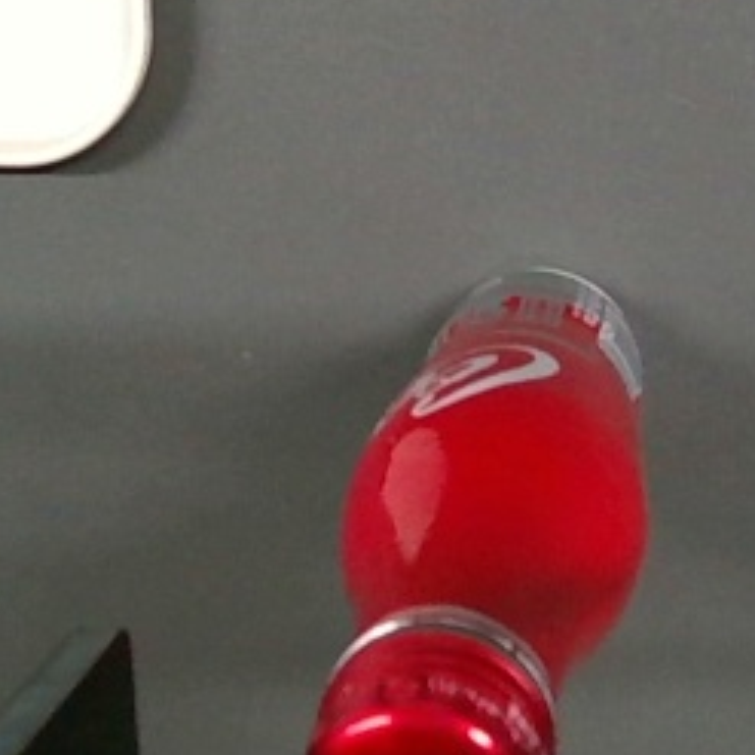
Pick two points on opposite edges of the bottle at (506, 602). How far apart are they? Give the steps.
Actual span ≈ 4.3 cm
Endpoints: (343, 538), (602, 640)
Span in pixels = √((602 - 343)² + (640 - 538)²) = 278 px
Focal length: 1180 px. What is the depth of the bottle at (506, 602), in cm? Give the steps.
Depth = focal length × actual span / span in pixels = 1180 × 4.3 / 278 = 18.3 cm
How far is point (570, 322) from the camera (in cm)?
25.7
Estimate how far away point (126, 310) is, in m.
0.305
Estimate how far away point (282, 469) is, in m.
0.311
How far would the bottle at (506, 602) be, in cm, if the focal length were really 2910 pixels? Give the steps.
Depth = focal length × actual span / span in pixels = 2910 × 4.3 / 278 = 45.0 cm
